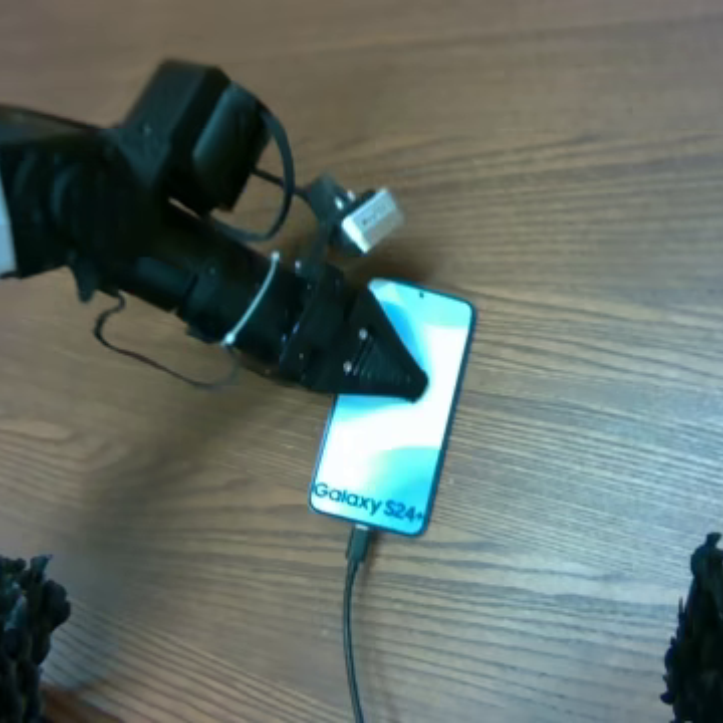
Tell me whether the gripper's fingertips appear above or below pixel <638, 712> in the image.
Above
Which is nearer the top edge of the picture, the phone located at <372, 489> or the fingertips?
The phone located at <372, 489>
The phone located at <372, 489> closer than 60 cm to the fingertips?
Yes
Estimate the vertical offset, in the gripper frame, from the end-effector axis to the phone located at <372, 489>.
17.6 cm down
